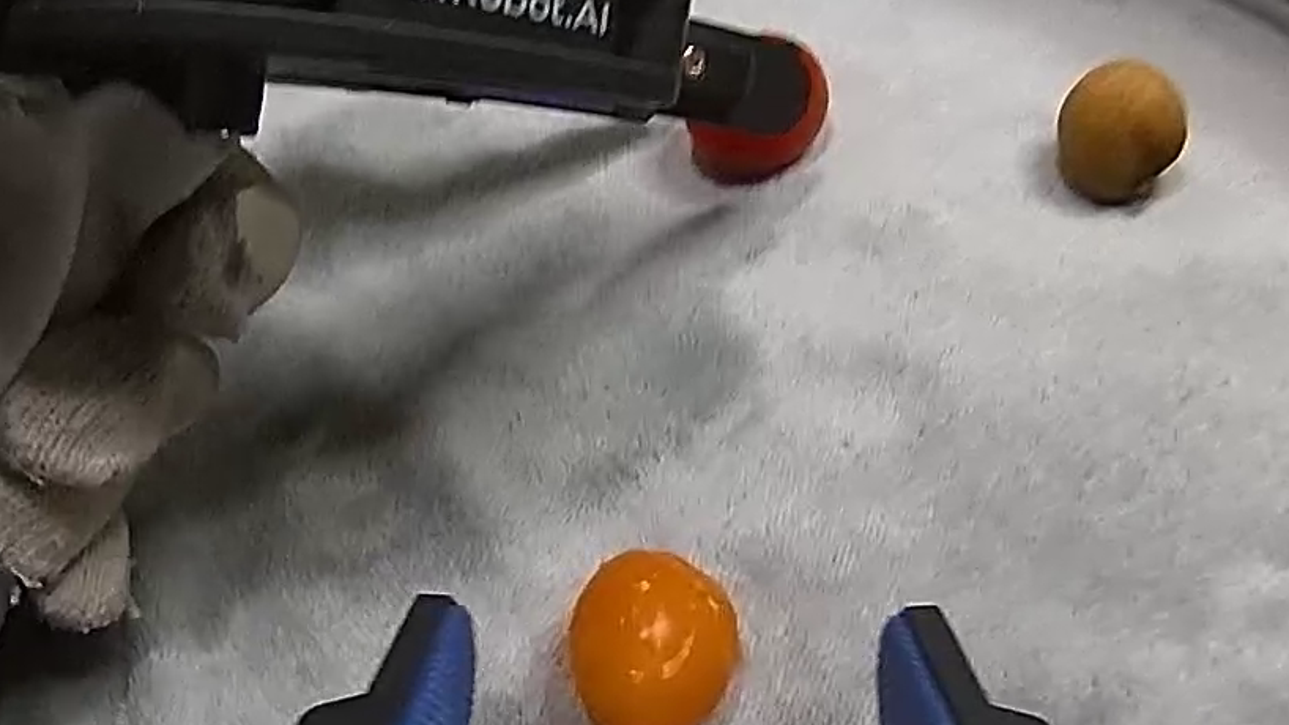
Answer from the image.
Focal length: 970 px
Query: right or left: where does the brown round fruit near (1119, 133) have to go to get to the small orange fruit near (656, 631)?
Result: left
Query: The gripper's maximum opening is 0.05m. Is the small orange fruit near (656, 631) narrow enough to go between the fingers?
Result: yes
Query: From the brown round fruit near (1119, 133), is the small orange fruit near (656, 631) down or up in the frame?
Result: down
